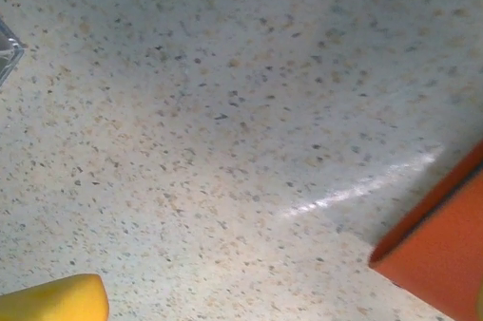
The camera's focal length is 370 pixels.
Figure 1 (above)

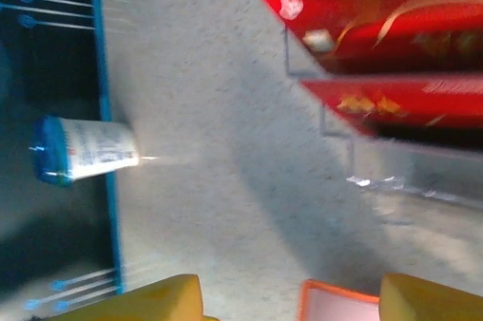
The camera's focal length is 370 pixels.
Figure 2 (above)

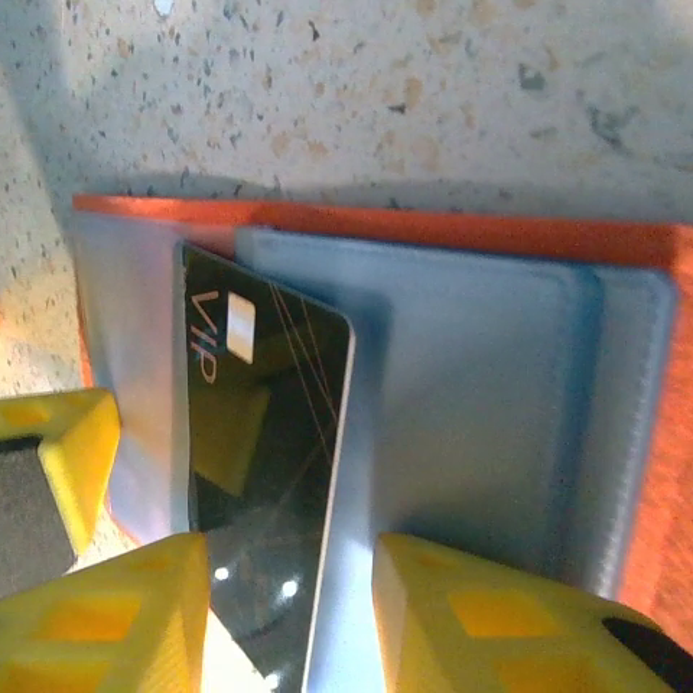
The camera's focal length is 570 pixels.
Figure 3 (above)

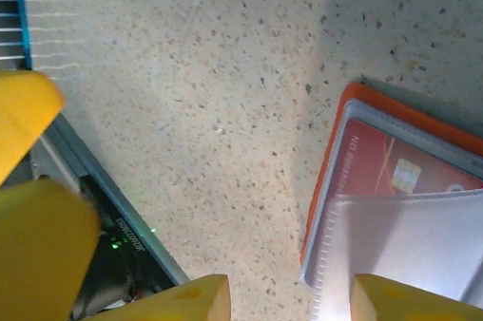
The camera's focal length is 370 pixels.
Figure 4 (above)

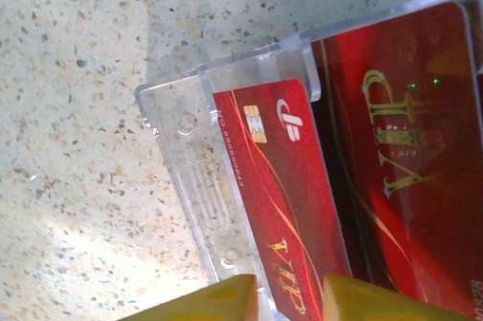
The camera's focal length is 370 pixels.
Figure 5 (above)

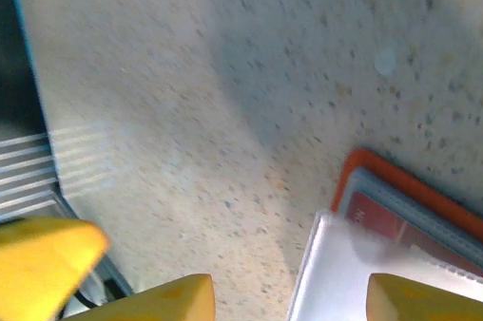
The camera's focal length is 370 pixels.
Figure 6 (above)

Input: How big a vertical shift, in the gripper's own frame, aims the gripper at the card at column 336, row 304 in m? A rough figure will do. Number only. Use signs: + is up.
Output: -0.03
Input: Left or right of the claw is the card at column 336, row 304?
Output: right
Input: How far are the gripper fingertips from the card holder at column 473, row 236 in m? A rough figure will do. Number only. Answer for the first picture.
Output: 0.07
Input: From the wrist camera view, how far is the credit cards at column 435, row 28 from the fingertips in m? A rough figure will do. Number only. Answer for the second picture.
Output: 0.08
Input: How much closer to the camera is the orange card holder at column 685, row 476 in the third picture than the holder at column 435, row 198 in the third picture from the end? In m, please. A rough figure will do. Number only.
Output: 0.04
